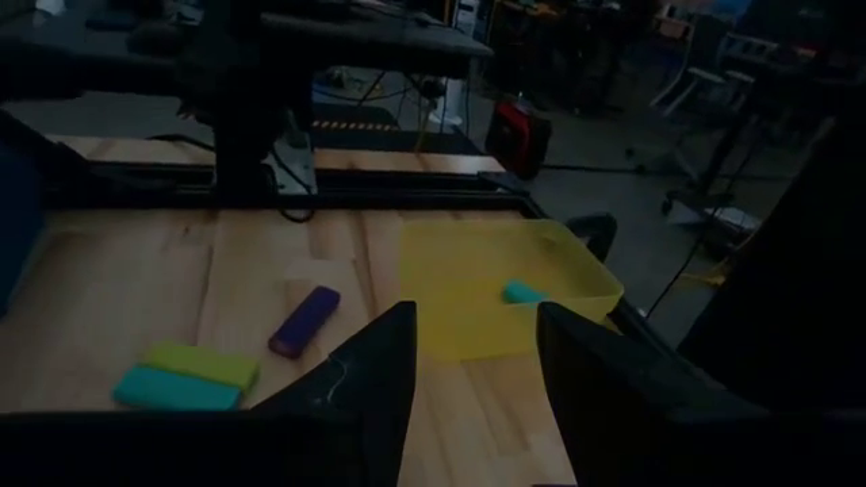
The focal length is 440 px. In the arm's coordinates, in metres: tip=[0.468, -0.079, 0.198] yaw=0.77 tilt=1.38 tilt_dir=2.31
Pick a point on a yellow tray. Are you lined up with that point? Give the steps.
Yellow tray: at (464, 256)
Spot straight below the gripper: below the image
Error right in the image ≈ 0.048 m
Error up in the image ≈ 0.303 m
Image right, in the arm's axes = (cos(yaw), sin(yaw)) = (cos(0.77), sin(0.77)) = (0.718, 0.696)
Image up, in the arm's axes = (-sin(yaw), cos(yaw)) = (-0.696, 0.718)
Move = error right * image right + error up * image up = 0.048 * (0.718, 0.696) + 0.303 * (-0.696, 0.718) = (-0.176, 0.251) m
New position = tip + move = (0.468, -0.079) + (-0.176, 0.251) = (0.292, 0.172) m
Distance to move = sqrt((-0.176)^2 + 0.251^2) = 0.307 m
Lined up (within 0.02 m)? 0.307 >= 0.02, so no
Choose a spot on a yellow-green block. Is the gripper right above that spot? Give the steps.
Yellow-green block: at (199, 363)
Spot straight below the gripper: below the image
Error right in the image ≈ -0.149 m
Error up in the image ≈ 0.135 m
Image right, in the arm's axes = (cos(yaw), sin(yaw)) = (cos(0.77), sin(0.77)) = (0.718, 0.696)
Image up, in the arm's axes = (-sin(yaw), cos(yaw)) = (-0.696, 0.718)
Move = error right * image right + error up * image up = -0.149 * (0.718, 0.696) + 0.135 * (-0.696, 0.718) = (-0.201, -0.007) m
New position = tip + move = (0.468, -0.079) + (-0.201, -0.007) = (0.267, -0.086) m
Distance to move = sqrt((-0.201)^2 + (-0.007)^2) = 0.201 m
Lined up (within 0.02 m)? 0.201 >= 0.02, so no
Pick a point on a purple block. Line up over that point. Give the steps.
Purple block: at (299, 329)
Spot straight below the gripper: below the image
Error right in the image ≈ -0.091 m
Error up in the image ≈ 0.182 m
Image right, in the arm's axes = (cos(yaw), sin(yaw)) = (cos(0.77), sin(0.77)) = (0.718, 0.696)
Image up, in the arm's axes = (-sin(yaw), cos(yaw)) = (-0.696, 0.718)
Move = error right * image right + error up * image up = -0.091 * (0.718, 0.696) + 0.182 * (-0.696, 0.718) = (-0.192, 0.067) m
New position = tip + move = (0.468, -0.079) + (-0.192, 0.067) = (0.276, -0.012) m
Distance to move = sqrt((-0.192)^2 + 0.067^2) = 0.203 m
Lined up before moving (within 0.02 m)? 0.203 >= 0.02, so no
